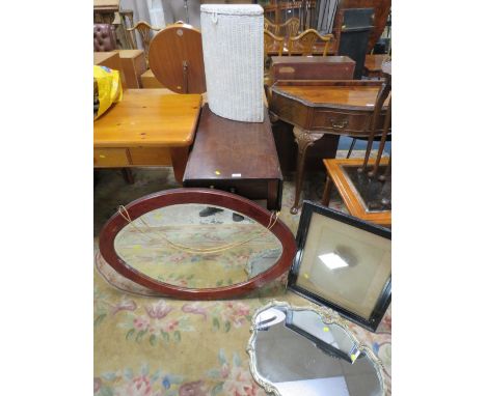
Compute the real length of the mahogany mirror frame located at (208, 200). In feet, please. 2.7 ft
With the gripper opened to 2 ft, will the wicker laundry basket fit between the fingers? yes
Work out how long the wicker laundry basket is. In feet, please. 2.0 ft
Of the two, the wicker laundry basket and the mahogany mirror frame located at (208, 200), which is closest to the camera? the mahogany mirror frame
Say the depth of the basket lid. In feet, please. 5.1 ft
